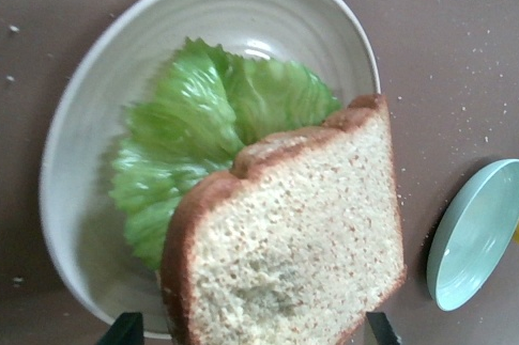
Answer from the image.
(1) How far must you still advance to be level with the lettuce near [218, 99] in millimetres?
Solution: 33 millimeters
(2) Find the gripper displacement, left-right and up-down in the camera view, that aligns it with the lettuce. Give it in millimetres.
Solution: 18 millimeters to the left, 91 millimeters up
(3) What's the forward offset of the slice from the fingertips along the tool axis in millimetres?
Solution: 12 millimeters
(4) Alignment to the slice, two components please: lateral and vertical. Give it in millimetres.
Solution: 12 millimeters to the right, 30 millimeters up
